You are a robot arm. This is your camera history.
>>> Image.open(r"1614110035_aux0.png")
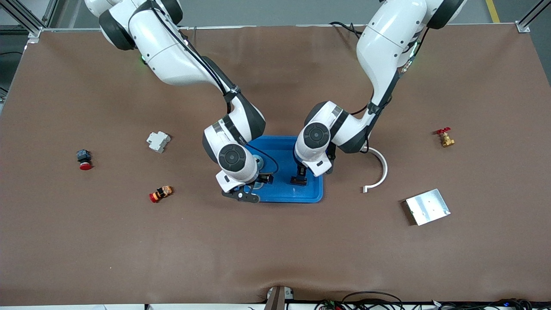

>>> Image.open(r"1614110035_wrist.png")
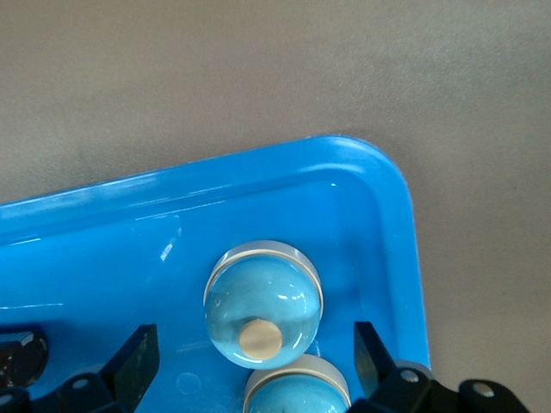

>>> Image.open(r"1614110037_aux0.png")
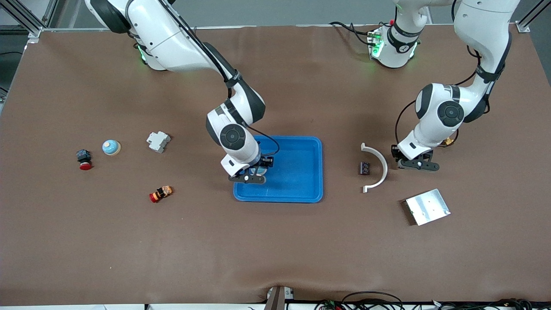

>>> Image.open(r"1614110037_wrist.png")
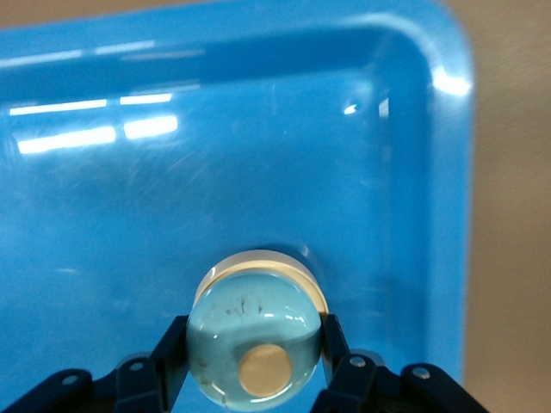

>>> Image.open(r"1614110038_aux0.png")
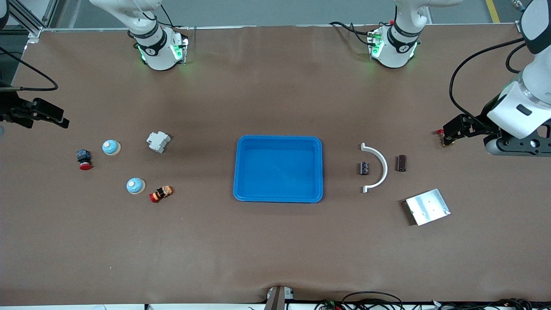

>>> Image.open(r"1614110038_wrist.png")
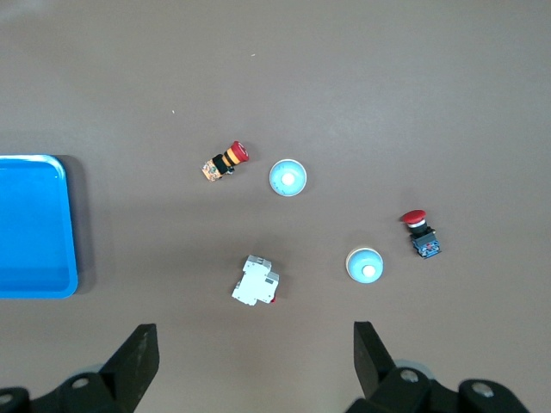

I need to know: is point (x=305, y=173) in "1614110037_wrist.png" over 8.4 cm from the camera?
Yes.
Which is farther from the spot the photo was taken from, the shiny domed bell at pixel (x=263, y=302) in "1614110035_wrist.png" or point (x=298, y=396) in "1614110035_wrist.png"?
Point (x=298, y=396) in "1614110035_wrist.png".
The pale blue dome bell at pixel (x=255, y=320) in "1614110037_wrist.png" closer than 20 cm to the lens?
Yes.
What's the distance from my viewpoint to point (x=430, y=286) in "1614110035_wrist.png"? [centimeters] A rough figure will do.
19 cm.
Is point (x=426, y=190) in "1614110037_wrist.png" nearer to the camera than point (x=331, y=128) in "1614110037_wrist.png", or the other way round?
Point (x=426, y=190) in "1614110037_wrist.png".
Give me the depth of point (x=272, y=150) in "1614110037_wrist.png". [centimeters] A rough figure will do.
15 cm.
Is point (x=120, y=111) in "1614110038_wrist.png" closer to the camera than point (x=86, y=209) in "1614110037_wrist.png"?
No.
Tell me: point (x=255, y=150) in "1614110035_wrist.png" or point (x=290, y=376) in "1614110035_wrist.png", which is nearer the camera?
Point (x=255, y=150) in "1614110035_wrist.png".
